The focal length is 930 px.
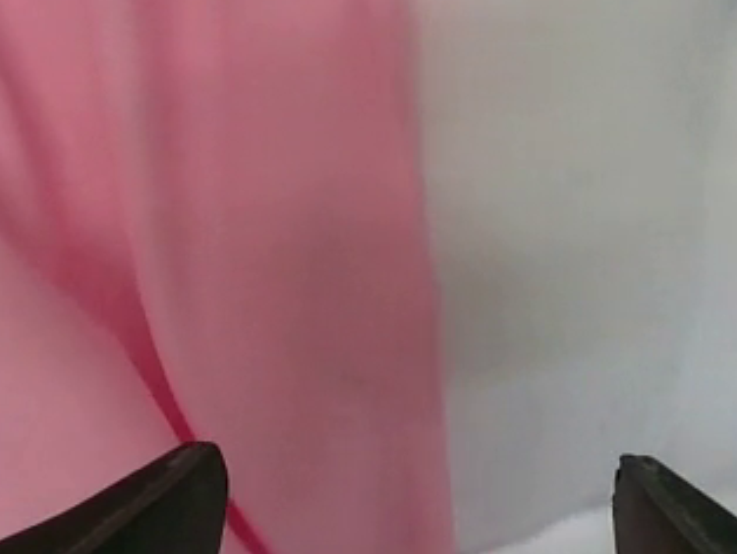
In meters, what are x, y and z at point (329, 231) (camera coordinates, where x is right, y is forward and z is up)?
(-0.008, 0.205, 0.010)

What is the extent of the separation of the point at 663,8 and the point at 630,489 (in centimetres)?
11.9

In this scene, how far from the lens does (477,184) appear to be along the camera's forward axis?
204 mm

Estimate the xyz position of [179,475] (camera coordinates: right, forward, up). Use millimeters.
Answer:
(-26, 128, -28)

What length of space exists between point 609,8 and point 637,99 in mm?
21

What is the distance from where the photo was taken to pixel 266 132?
20.0cm

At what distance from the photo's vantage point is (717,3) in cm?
20.6

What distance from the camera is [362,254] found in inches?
8.12

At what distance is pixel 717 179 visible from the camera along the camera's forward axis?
215 mm

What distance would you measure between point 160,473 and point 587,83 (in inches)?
5.03

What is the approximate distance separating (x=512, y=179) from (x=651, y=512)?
10.3 centimetres

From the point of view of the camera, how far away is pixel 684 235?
0.707 ft

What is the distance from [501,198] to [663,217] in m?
0.040

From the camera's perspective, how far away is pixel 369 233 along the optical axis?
0.673 ft

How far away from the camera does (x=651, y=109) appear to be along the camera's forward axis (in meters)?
0.208

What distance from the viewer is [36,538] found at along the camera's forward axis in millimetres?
102

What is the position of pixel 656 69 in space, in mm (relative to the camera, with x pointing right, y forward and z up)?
(64, 205, 46)
